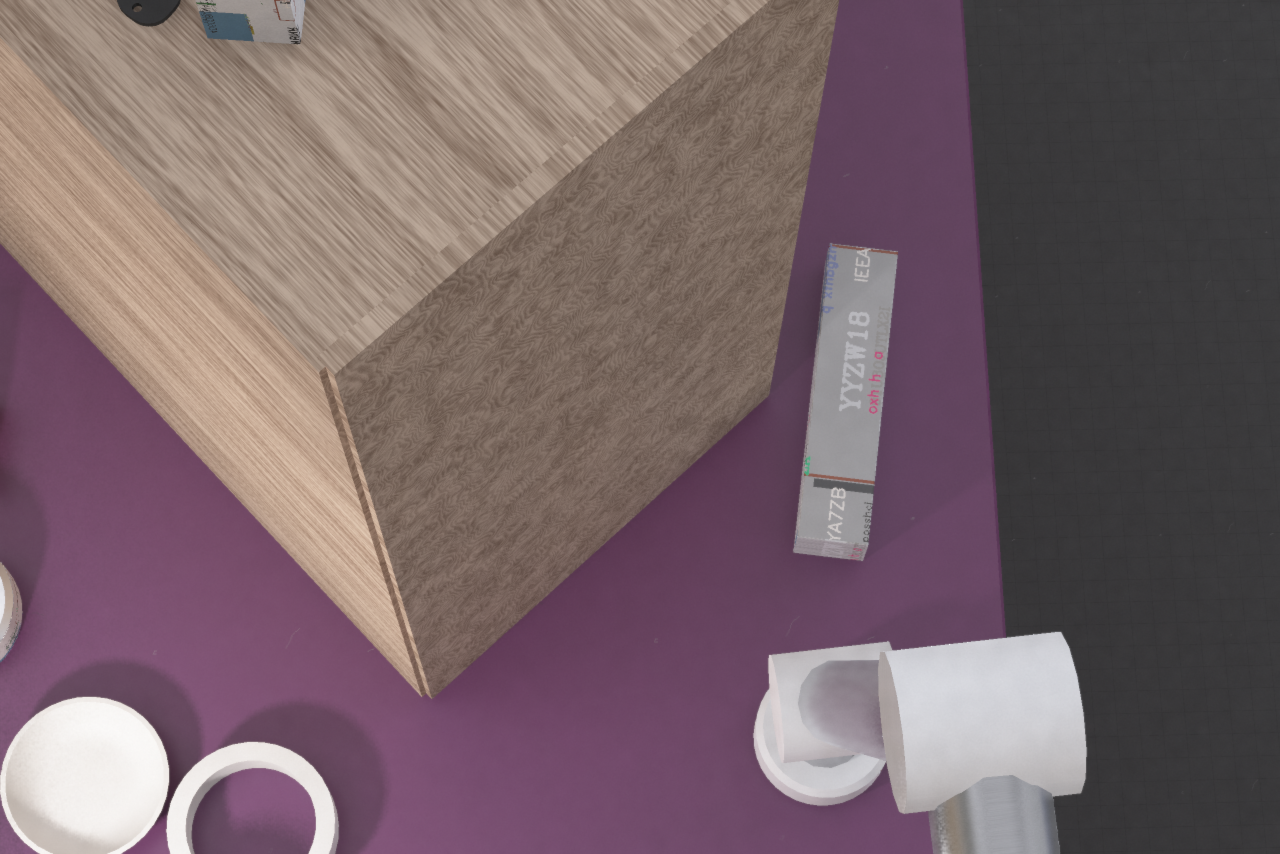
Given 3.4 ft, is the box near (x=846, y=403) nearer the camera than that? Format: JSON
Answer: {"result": false}
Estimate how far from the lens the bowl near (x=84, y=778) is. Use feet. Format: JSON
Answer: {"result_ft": 5.4}
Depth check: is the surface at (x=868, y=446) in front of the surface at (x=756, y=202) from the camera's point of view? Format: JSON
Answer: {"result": false}
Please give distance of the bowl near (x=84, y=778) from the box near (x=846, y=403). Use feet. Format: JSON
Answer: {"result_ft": 1.7}
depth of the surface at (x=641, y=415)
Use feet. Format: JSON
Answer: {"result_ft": 4.9}
